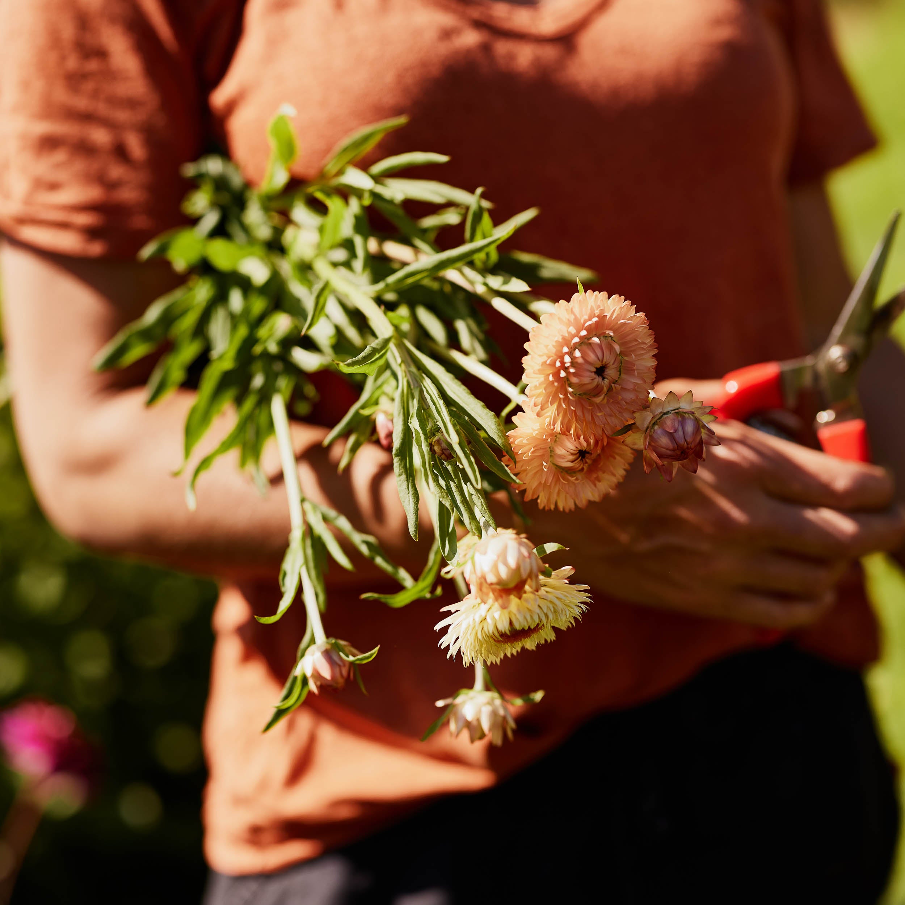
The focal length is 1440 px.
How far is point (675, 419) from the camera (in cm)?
50.6
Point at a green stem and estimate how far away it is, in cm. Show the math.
Pixel: (294, 507)
Edge pixels: (276, 393), (318, 643)
Size in the image = sqrt((318 - 276)**2 + (643 - 393)**2) = 254 px
Actual size ~ 11.4 cm
Depth = focal length * actual size / size in the image = 1440 * 11.4 / 254 = 64.6 cm
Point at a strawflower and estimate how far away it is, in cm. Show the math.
Pixel: (590, 366)
Edge pixels: (567, 433), (615, 295)
Size in the image = sqrt((615 - 567)**2 + (433 - 295)**2) = 146 px
Actual size ~ 5.1 cm
Depth = focal length * actual size / size in the image = 1440 * 5.1 / 146 = 50.3 cm
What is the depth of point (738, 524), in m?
0.718
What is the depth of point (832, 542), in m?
0.753
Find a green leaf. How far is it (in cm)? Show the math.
Pixel: (405, 455)
Edge pixels: (400, 375), (415, 538)
Size in the image = sqrt((415 - 400)**2 + (538 - 375)**2) = 164 px
Actual size ~ 6.2 cm
Depth = focal length * actual size / size in the image = 1440 * 6.2 / 164 = 54.4 cm
